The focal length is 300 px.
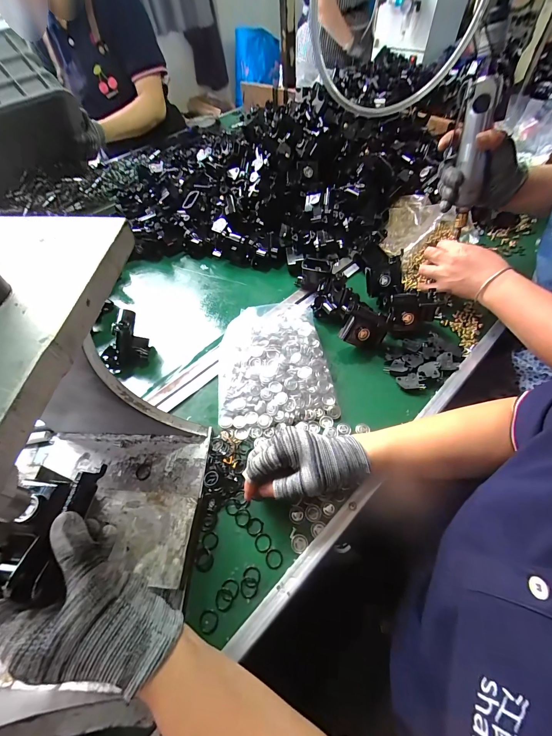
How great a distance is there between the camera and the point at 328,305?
1.594 feet

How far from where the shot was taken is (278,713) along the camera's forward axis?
217 millimetres

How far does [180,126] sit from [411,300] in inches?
43.30

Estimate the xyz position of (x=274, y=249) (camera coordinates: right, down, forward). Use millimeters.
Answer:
(-3, -230, 584)

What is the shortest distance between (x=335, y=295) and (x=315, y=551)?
36.6cm

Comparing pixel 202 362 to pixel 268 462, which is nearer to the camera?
pixel 268 462

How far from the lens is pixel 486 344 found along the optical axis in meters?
0.459

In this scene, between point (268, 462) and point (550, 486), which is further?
point (268, 462)

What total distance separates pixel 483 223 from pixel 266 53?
232.1 centimetres

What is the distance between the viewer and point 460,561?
0.794 ft

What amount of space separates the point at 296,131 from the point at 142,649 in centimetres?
81.2

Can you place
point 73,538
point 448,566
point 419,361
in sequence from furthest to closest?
point 419,361
point 448,566
point 73,538

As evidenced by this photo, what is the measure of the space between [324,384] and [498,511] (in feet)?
0.755

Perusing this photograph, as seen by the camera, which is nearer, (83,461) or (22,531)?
(22,531)

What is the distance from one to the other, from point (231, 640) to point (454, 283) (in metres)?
0.525

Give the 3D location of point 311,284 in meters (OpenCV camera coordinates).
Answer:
(0.063, -0.148, 0.532)

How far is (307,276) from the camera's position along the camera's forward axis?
0.525 metres

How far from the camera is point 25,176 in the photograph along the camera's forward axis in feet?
2.659

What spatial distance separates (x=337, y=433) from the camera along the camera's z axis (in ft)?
1.289

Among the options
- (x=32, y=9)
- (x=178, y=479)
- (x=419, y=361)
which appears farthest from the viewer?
(x=32, y=9)

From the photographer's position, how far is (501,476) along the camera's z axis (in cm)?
27.6

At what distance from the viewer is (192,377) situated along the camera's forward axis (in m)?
0.454

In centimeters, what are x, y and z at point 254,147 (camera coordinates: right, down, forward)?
(-4.9, -50.1, 68.5)
